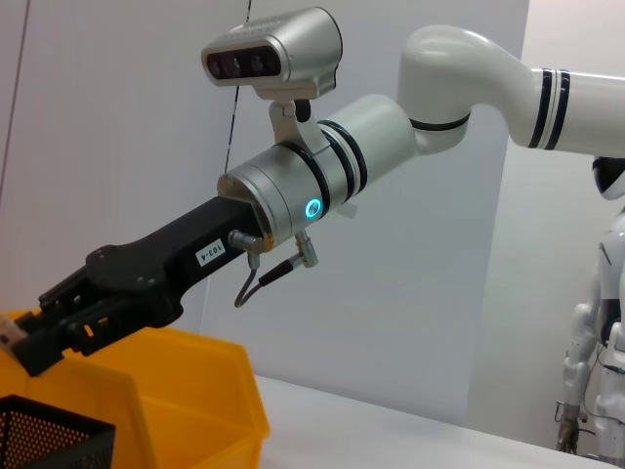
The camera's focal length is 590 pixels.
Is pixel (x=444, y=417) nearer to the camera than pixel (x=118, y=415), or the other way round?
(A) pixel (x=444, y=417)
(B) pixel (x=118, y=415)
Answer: (B)
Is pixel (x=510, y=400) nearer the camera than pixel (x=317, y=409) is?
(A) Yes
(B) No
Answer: (B)
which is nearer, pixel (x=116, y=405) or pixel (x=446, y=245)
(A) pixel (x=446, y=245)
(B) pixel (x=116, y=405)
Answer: (B)
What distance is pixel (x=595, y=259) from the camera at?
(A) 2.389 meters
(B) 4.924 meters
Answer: (A)
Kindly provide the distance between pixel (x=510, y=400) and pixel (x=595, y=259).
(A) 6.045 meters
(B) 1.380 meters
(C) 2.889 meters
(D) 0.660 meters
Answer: (D)
